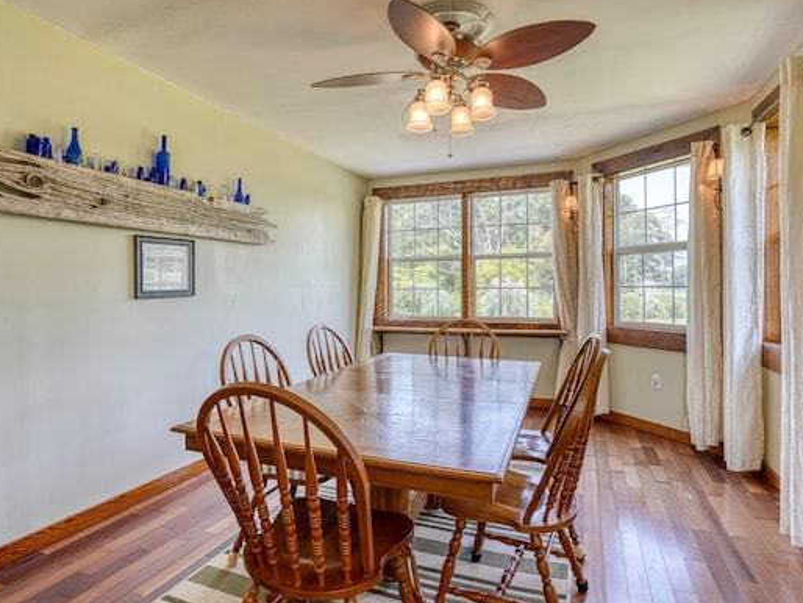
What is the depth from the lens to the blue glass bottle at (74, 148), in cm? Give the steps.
Edges: (73, 126), (73, 164)
True size across the view ~ 17.4 cm
Size in the image = 164 - 126 = 38 px
Focal length ~ 500 px
Distance from the camera = focal length * true size / size in the image = 500 * 17.4 / 38 = 228.9 cm
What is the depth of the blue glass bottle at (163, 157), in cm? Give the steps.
Edges: (162, 134), (163, 185)
True size across the view ~ 27.8 cm
Size in the image = sqrt((163 - 162)**2 + (185 - 134)**2) = 51 px
Distance from the camera = focal length * true size / size in the image = 500 * 27.8 / 51 = 272.5 cm
